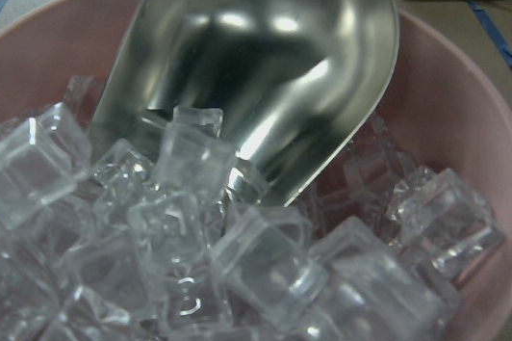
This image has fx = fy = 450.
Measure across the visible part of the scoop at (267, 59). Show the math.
Physical size: about 9.8 cm
Edge pixels: (131, 20), (382, 92)
Apparent size = sqrt((382 - 131)^2 + (92 - 20)^2) = 261 px
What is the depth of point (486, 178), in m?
0.160
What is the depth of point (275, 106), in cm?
15.7
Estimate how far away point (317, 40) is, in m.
0.163
